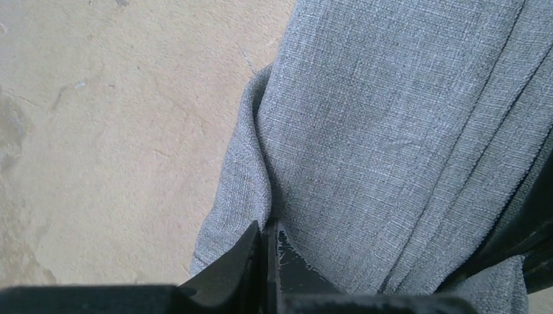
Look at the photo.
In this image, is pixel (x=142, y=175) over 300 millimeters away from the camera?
no
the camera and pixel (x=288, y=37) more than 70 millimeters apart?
yes
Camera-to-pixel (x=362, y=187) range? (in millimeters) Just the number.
139
